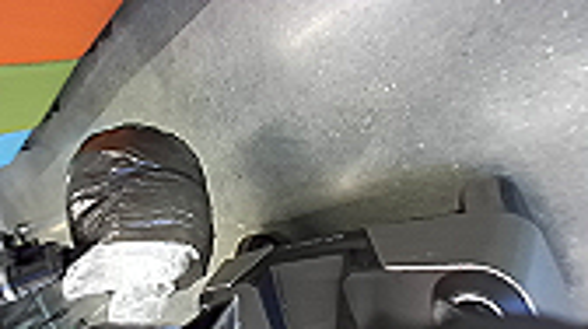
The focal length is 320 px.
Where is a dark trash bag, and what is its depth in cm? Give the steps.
Pixel: (138, 194)
Edge pixels: (72, 170), (213, 224)
Apparent size = sqrt((213 - 72)^2 + (224 - 170)^2) = 151 px
Physical size ≈ 22.8 cm
Distance = focal length * physical size / apparent size = 320 * 22.8 / 151 = 48.3 cm
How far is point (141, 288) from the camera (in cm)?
48.3
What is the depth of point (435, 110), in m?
0.581
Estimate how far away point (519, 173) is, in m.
0.537
